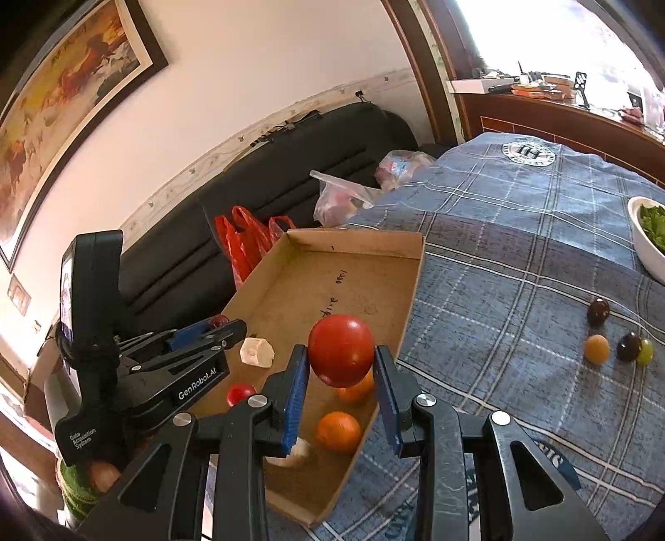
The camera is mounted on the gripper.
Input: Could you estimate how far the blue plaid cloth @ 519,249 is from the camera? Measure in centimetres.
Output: It's about 24.5cm away.
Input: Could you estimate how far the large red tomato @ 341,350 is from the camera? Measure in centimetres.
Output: It's about 10.7cm away.
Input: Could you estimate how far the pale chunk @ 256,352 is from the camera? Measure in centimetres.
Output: It's about 23.9cm away.
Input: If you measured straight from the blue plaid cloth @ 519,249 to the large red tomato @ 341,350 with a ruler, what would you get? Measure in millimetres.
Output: Looks like 261mm.
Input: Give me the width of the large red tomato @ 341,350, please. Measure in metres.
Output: Around 0.030m, I'd say.
